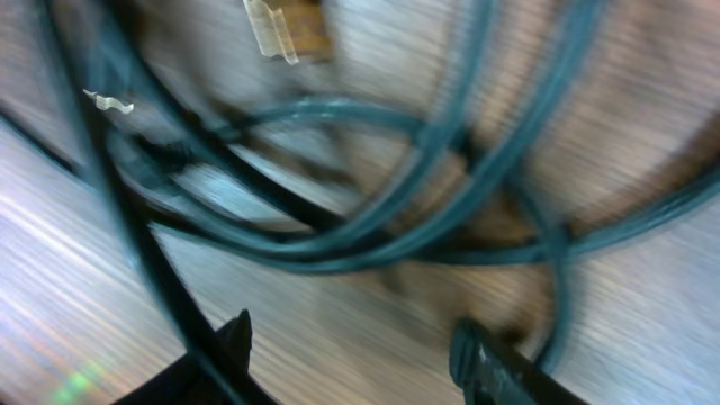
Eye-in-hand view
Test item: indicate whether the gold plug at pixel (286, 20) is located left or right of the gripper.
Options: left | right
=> left
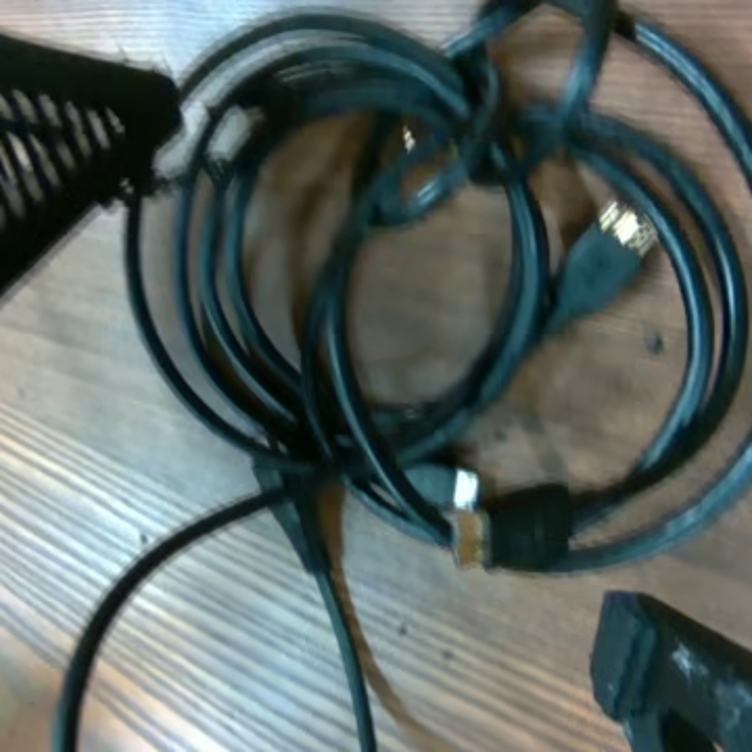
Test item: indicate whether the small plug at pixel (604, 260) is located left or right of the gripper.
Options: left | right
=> right
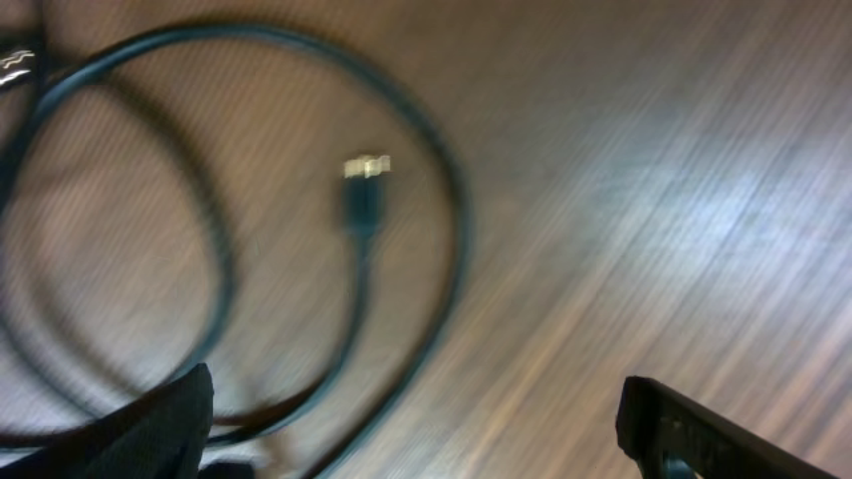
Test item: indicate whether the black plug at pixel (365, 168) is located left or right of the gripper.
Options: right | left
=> left
